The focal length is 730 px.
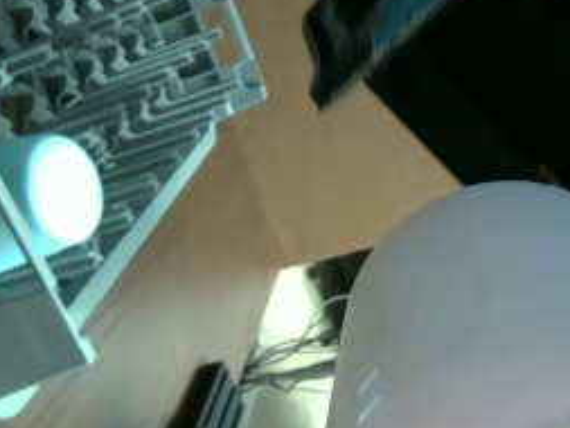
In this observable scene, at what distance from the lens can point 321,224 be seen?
39.84 inches

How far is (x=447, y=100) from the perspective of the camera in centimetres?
18.9

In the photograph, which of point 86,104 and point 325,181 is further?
point 325,181

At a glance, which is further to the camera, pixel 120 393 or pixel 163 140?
pixel 163 140

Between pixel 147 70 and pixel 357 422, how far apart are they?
59.3 centimetres

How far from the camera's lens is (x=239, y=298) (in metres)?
0.842

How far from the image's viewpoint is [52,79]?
561mm

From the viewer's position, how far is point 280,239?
1.024 m

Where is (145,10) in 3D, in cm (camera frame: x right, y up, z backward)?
(-13.2, 19.2, -70.7)

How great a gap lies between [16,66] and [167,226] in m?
0.237

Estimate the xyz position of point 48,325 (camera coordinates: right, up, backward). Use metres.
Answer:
(-0.114, -0.054, -0.356)

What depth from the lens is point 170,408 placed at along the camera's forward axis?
0.626 m

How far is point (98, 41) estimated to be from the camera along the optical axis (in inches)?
24.64

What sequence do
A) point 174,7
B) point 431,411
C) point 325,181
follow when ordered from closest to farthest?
point 431,411 → point 174,7 → point 325,181

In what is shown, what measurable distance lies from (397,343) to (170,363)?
58.5 cm

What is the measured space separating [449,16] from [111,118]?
0.451m

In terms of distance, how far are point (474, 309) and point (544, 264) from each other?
0.034ft

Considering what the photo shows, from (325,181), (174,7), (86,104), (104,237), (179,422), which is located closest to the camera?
(104,237)

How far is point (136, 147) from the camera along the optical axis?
622mm

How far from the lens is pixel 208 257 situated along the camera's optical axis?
2.576ft

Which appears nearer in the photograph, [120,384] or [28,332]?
[28,332]

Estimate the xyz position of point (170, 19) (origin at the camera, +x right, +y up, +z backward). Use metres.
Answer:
(-0.114, 0.193, -0.739)
